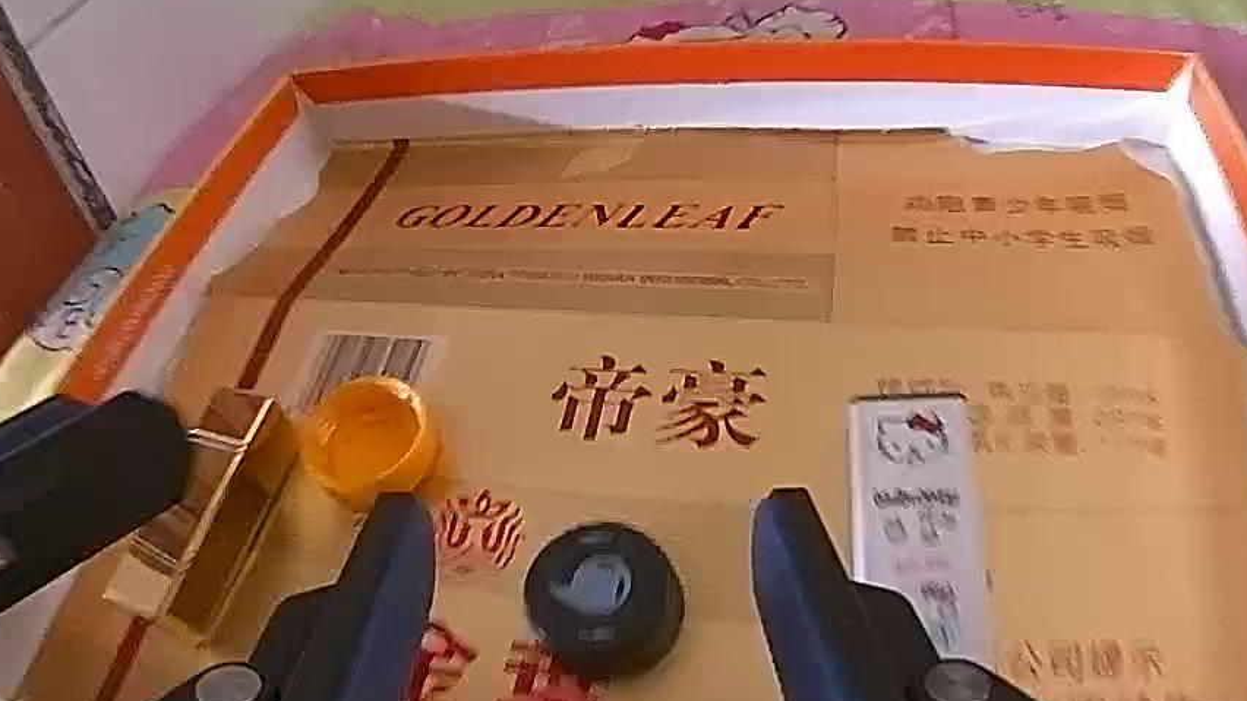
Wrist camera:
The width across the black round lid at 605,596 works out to 3 centimetres.
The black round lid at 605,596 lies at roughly 16 centimetres from the camera.
